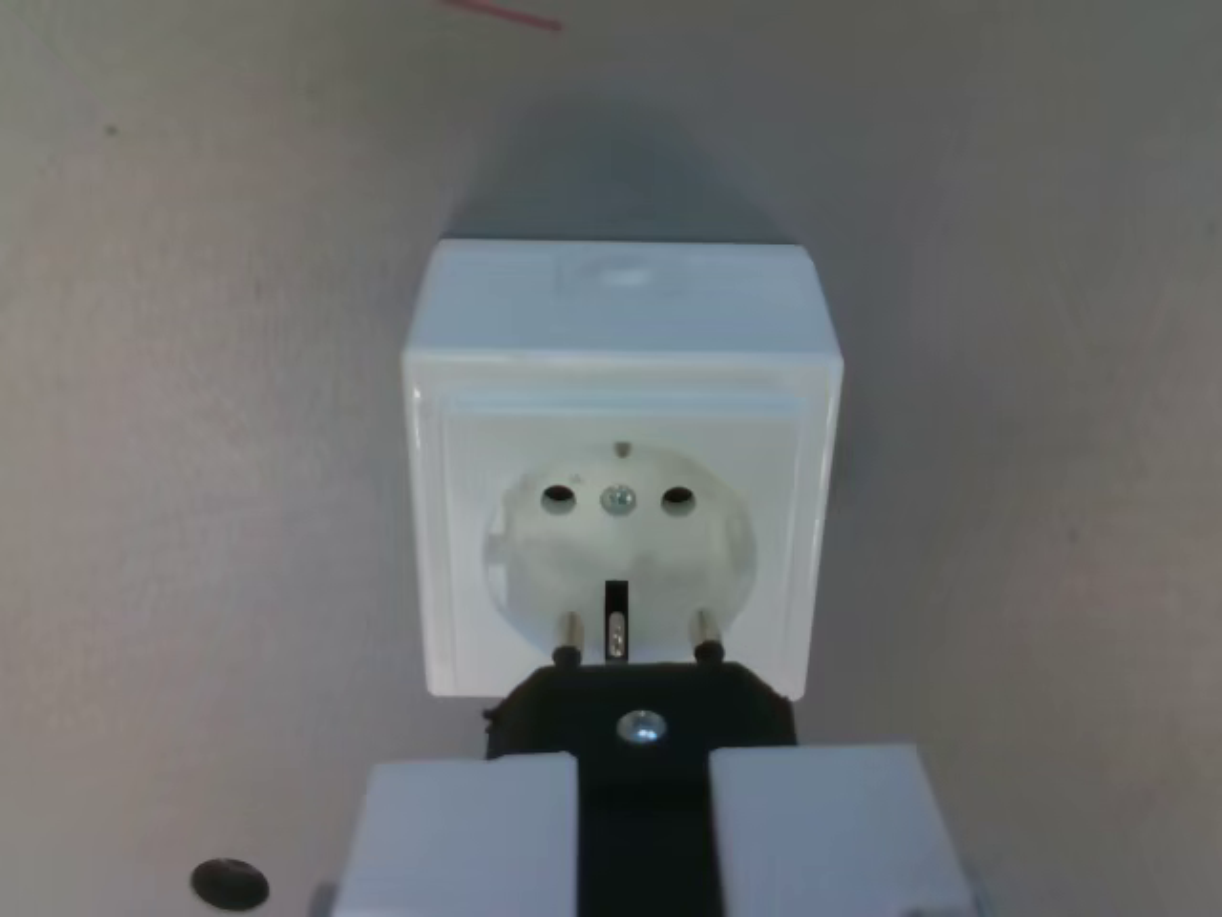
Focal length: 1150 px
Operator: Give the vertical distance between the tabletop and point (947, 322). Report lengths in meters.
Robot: 0.000 m
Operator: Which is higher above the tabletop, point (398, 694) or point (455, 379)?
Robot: point (455, 379)
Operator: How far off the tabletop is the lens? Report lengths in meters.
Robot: 0.191 m
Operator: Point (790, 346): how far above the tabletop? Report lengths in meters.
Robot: 0.043 m
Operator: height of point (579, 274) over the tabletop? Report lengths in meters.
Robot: 0.017 m
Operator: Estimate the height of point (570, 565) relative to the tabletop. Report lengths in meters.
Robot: 0.035 m
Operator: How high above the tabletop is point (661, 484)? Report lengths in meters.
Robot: 0.034 m
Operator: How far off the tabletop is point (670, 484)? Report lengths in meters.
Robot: 0.034 m
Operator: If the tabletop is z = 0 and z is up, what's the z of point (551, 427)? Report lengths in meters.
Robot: 0.050 m
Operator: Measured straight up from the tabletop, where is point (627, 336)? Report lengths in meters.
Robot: 0.040 m
